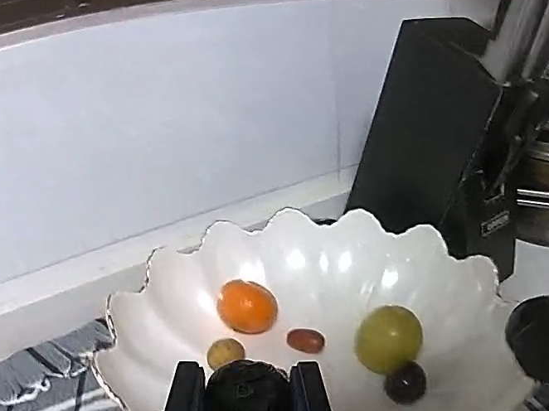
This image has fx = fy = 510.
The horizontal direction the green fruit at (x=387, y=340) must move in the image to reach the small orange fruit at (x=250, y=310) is left.
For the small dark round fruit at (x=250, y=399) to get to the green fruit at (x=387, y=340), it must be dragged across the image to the right.
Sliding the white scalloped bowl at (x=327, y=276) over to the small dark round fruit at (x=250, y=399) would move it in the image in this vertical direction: down.
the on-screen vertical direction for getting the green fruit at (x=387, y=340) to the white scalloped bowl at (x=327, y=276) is up
